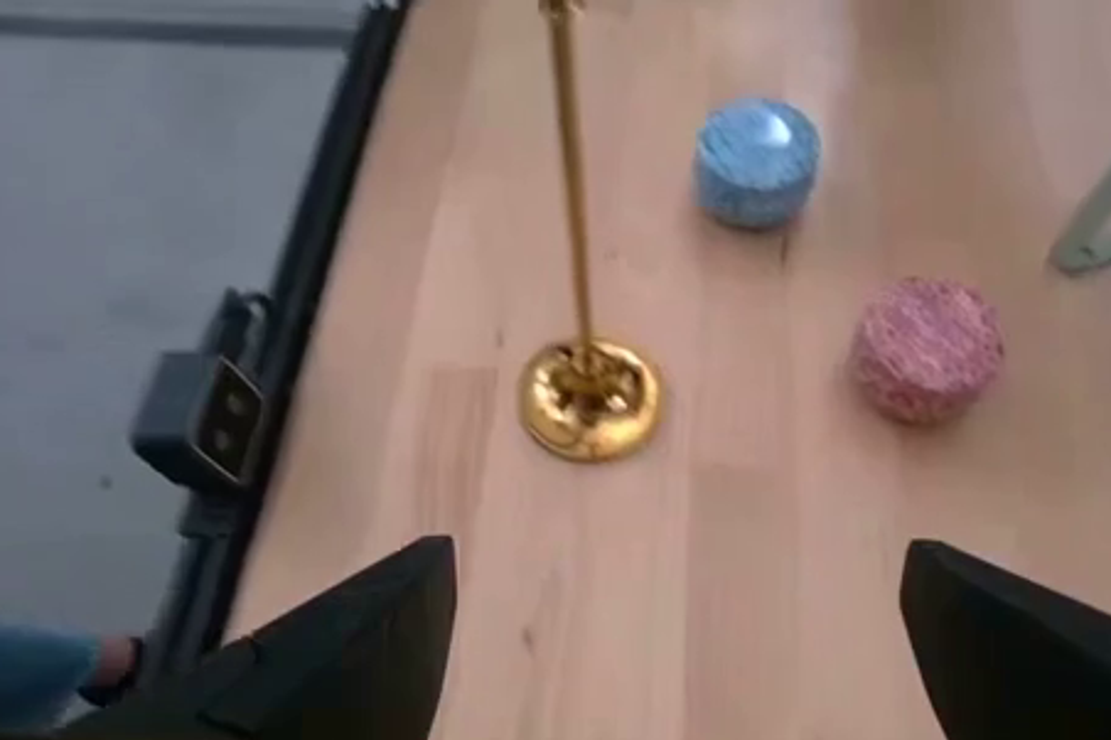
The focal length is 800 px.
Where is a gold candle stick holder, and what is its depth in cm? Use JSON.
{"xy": [586, 384], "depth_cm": 36.9}
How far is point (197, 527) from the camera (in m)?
0.34
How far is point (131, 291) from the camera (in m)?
1.45
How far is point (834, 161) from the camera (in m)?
0.44
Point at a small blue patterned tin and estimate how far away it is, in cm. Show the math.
Pixel: (755, 156)
Edges: (758, 99), (758, 227)
Size in pixels = 227 − 99 = 128 px
Physical size ≈ 6.6 cm
Depth = focal length × physical size ÷ size in pixels = 800 × 6.6 ÷ 128 = 41.2 cm
